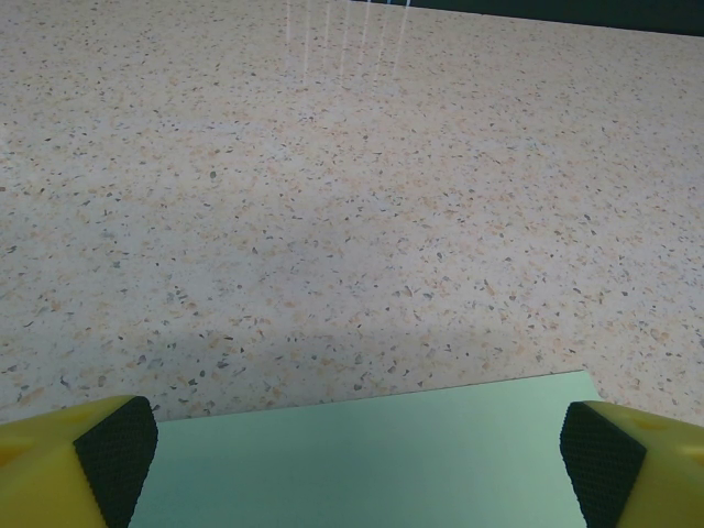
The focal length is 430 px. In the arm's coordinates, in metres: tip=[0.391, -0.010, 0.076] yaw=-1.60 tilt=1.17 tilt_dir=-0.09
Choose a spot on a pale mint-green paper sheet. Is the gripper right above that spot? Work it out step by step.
Pale mint-green paper sheet: at (465, 457)
Where the gripper would land: (331, 489)
Error right in the picture: about 0.049 m
Error up in the picture: about 0.013 m
Picture right, in the arm's axes = (cos(yaw), sin(yaw)) = (cos(-1.60), sin(-1.60)) = (-0.029, -1.000)
Picture up, in the arm's axes = (-sin(yaw), cos(yaw)) = (1.000, -0.029)
Move = error right * picture right + error up * picture up = 0.049 * (-0.029, -1.000) + 0.013 * (1.000, -0.029) = (0.012, -0.049) m
Target = tip + move = (0.391, -0.010) + (0.012, -0.049) = (0.403, -0.059) m
Distance to move = sqrt(0.012^2 + (-0.049)^2) = 0.050 m
Lined up (within 0.02 m)? 0.050 >= 0.02, so no
